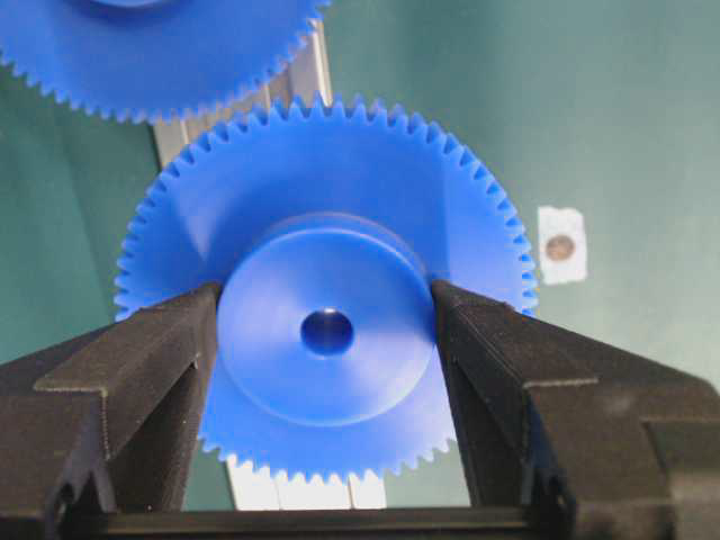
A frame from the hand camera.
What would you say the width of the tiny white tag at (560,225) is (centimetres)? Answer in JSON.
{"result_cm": 1.9}
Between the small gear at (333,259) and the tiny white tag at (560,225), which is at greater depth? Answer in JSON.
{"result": "tiny white tag"}
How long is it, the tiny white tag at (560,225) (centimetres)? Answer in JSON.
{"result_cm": 3.1}
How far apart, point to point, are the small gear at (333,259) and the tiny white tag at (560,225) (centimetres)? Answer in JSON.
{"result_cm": 16.0}
